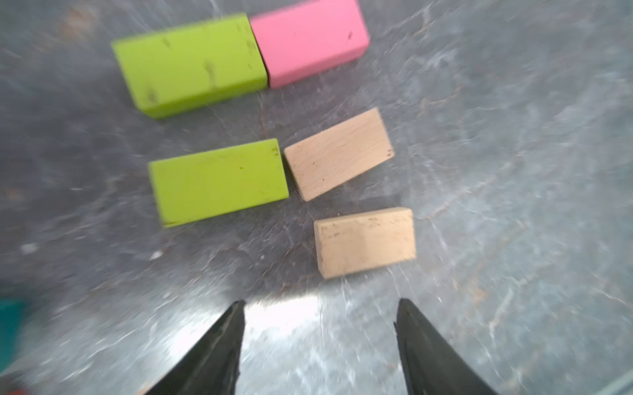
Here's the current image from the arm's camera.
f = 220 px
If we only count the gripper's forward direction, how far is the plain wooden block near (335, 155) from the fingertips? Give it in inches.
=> 2.2 in.
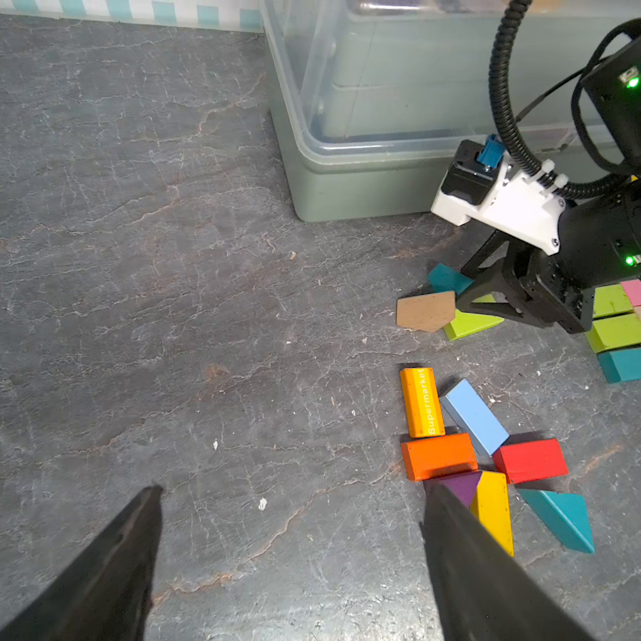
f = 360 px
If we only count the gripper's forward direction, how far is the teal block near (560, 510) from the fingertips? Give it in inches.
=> 5.2 in.
